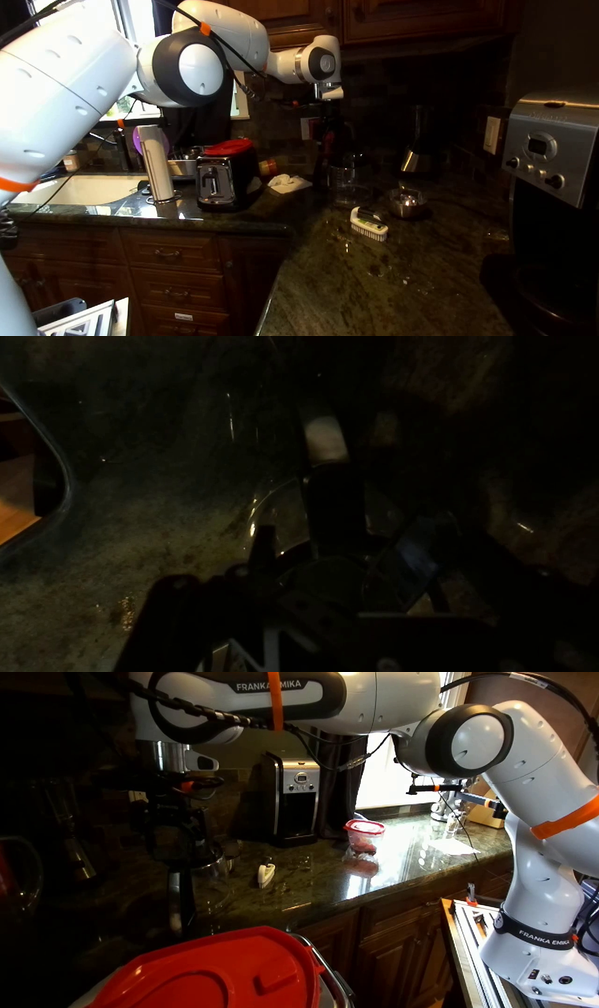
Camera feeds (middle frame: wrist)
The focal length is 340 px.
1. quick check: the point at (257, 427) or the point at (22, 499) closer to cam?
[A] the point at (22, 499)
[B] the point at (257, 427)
B
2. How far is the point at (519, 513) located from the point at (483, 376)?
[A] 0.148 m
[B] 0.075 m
A
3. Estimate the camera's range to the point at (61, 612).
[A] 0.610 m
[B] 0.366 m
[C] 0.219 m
B
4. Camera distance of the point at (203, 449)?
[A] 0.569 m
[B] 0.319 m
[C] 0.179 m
B
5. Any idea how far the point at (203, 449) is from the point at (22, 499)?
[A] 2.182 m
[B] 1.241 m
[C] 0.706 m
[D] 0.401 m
B
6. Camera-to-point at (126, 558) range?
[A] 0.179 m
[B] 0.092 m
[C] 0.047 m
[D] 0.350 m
D
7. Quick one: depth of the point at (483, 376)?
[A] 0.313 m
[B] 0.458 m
A
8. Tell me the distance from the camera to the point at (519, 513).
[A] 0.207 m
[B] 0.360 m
B
